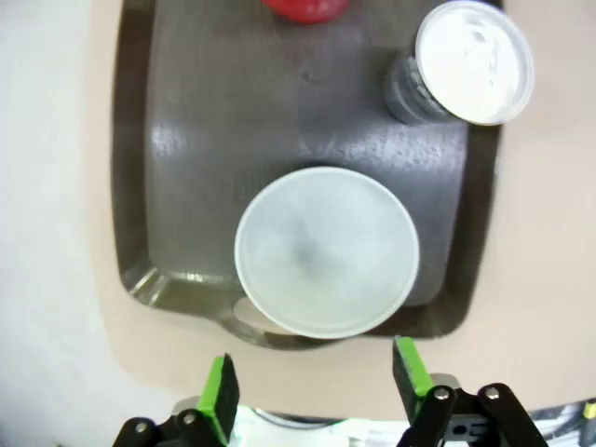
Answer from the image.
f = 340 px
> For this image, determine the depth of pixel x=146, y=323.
I'd estimate 29.9 centimeters.
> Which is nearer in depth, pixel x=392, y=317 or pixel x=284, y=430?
Pixel x=392, y=317, it seems.
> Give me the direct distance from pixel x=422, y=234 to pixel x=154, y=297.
~22.6 centimeters
